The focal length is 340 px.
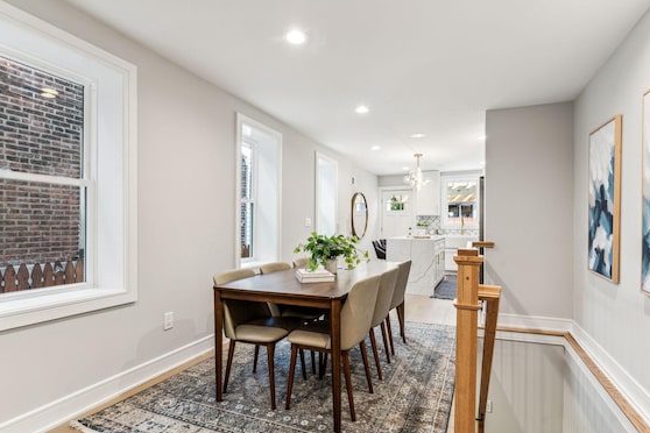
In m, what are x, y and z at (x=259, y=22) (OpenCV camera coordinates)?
(-0.41, -1.21, 2.16)

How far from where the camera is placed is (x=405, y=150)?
587 cm

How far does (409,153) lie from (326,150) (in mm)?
1553

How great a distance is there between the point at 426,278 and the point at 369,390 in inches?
139

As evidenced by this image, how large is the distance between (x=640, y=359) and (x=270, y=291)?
2.25m

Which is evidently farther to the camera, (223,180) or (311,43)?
(223,180)

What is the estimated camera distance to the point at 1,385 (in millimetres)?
1770

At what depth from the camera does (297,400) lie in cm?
219

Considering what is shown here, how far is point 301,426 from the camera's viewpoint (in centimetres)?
190

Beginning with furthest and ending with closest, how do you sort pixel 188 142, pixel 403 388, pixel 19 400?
pixel 188 142
pixel 403 388
pixel 19 400

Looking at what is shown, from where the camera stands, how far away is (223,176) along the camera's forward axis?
330 centimetres

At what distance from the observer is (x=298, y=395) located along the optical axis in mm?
2267

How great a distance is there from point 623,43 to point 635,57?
0.24m

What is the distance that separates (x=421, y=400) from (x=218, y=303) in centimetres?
147

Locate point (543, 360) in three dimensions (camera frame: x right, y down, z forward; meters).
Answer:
(2.19, 1.44, 3.27)

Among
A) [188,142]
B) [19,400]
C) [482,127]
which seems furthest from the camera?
[482,127]

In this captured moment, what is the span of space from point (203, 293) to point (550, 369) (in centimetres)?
340

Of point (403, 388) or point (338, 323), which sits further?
point (403, 388)

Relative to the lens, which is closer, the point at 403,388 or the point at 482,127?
the point at 403,388

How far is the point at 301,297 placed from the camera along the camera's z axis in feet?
6.60

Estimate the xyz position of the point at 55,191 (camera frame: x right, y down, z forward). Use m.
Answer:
(-1.72, -0.16, 2.23)

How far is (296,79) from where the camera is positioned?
3016mm

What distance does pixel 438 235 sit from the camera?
24.1ft
